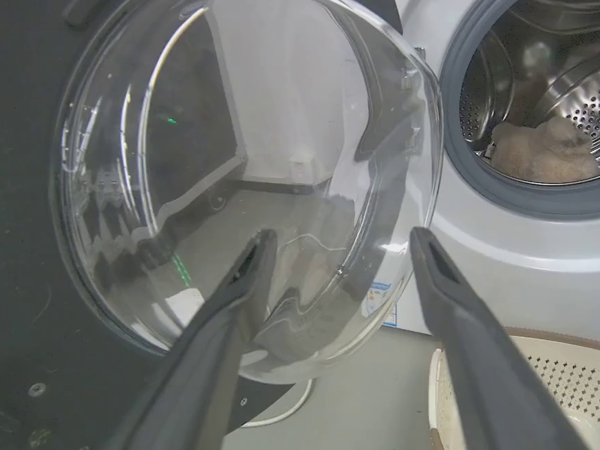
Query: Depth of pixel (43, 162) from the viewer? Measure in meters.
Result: 0.174 meters
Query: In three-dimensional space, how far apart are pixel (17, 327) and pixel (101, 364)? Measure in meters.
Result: 0.051 meters
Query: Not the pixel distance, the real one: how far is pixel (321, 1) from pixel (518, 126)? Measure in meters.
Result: 0.706 meters
